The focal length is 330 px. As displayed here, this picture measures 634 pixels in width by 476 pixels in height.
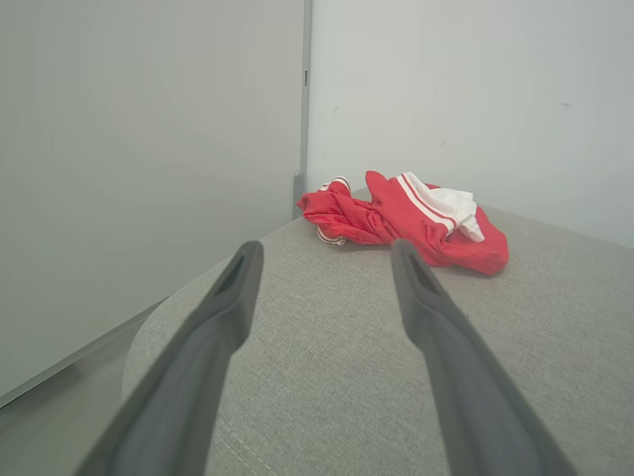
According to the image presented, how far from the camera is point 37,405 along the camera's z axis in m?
0.63

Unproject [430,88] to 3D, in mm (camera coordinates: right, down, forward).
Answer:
(254, -335, 695)

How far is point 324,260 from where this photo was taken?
1.223 ft

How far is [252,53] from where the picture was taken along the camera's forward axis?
0.71 m

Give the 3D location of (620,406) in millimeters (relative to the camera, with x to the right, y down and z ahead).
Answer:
(217, 121, 211)

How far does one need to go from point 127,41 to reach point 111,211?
0.964 feet

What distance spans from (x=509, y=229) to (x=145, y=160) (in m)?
0.64

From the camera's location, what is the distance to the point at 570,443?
7.71 inches

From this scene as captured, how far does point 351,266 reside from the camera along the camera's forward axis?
0.36 meters

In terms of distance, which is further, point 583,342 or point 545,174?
point 545,174

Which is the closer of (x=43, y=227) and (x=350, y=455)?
(x=350, y=455)

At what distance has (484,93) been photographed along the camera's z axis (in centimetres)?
63.3

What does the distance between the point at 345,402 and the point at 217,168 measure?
25.37 inches

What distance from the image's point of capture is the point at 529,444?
49 mm

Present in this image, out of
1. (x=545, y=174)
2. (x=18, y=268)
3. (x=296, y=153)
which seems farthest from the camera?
(x=296, y=153)

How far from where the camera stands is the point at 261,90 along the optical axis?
0.77 meters

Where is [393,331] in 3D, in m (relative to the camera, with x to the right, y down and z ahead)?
(0.066, 0.081, 0.278)

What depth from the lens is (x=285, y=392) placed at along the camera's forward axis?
0.25 meters

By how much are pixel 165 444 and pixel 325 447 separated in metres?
0.19

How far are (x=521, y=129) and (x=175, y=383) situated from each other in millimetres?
747

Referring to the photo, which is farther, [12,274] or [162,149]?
[162,149]

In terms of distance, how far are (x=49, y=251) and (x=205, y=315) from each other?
63.6cm

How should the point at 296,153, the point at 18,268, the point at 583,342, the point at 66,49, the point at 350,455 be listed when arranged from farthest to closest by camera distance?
the point at 296,153
the point at 18,268
the point at 66,49
the point at 583,342
the point at 350,455
